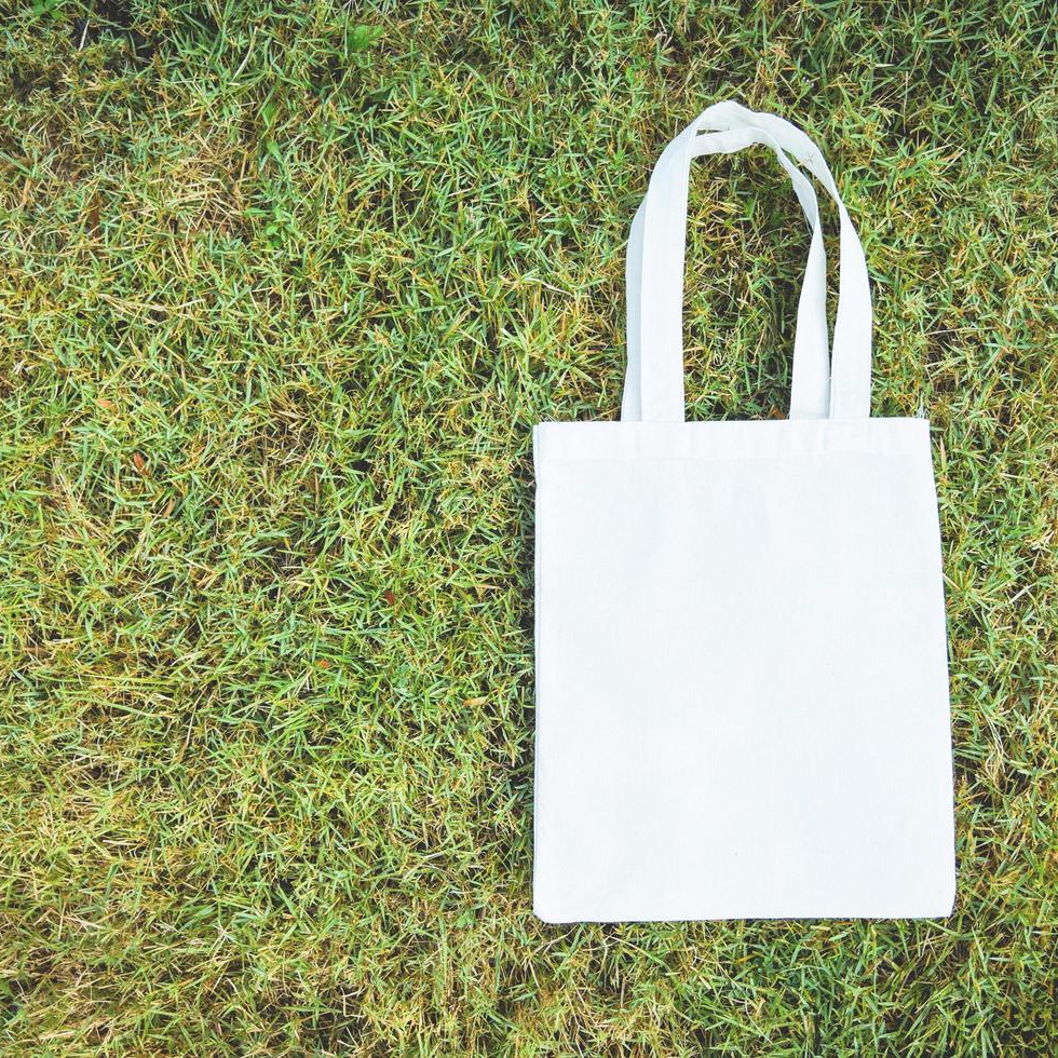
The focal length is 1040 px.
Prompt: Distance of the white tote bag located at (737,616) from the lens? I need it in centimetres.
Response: 77.3 cm

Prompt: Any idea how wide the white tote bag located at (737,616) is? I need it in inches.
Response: 11.6 in

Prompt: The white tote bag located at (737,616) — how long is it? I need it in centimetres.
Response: 60.0 cm

